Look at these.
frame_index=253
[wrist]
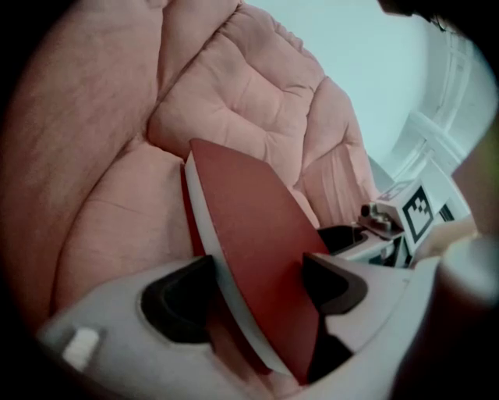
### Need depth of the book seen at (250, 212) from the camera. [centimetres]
10.0 centimetres.

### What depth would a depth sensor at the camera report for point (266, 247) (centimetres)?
8.8 centimetres.

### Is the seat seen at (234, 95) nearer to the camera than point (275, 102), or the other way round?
The seat seen at (234, 95).

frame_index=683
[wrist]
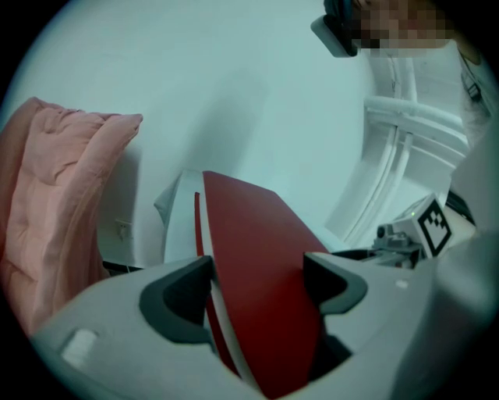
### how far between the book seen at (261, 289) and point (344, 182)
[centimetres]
144.6 centimetres.

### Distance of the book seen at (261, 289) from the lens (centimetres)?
7.6 centimetres.

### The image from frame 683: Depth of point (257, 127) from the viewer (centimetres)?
45.4 centimetres.

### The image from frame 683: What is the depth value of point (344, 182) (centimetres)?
110.6 centimetres.

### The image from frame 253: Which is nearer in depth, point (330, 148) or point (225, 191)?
Point (225, 191).

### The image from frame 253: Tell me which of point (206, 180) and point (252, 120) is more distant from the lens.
Point (252, 120).

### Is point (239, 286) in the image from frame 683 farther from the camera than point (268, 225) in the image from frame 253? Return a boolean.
False

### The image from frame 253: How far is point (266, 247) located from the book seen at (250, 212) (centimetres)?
3.3 centimetres.

